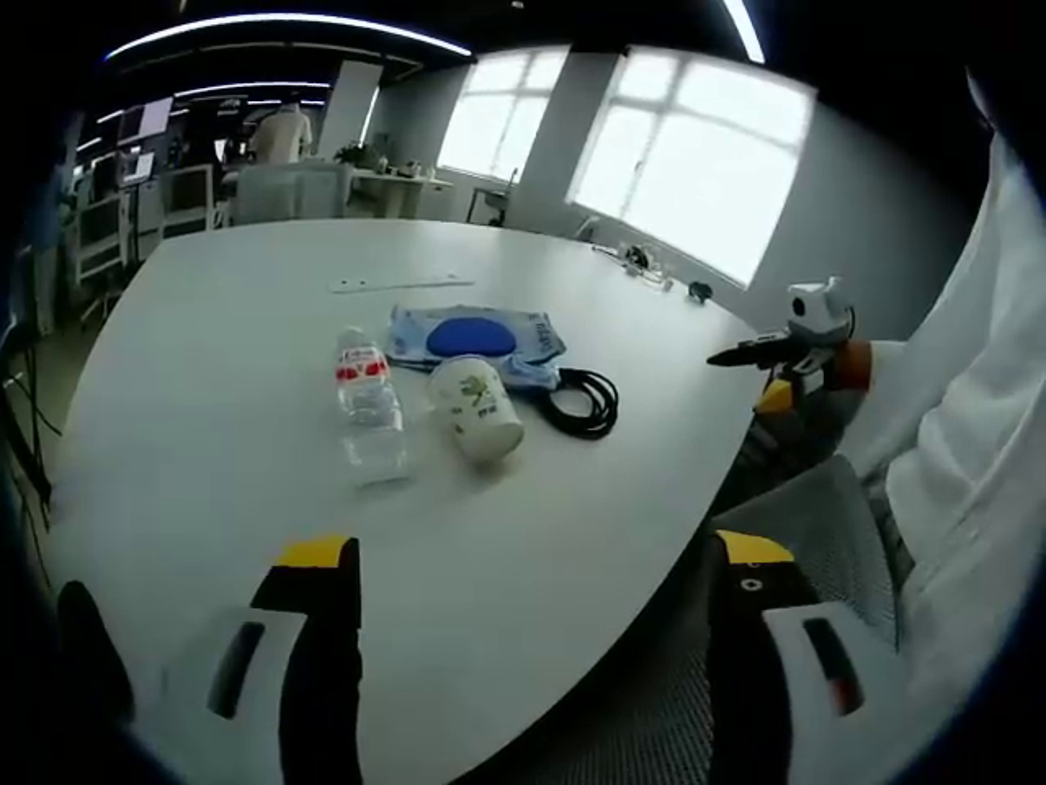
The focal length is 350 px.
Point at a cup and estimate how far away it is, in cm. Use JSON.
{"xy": [476, 406], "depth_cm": 28.0}
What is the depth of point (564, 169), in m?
2.649
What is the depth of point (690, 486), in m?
0.363
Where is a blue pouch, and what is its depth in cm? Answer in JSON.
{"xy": [474, 339], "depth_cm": 42.2}
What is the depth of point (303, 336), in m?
0.357
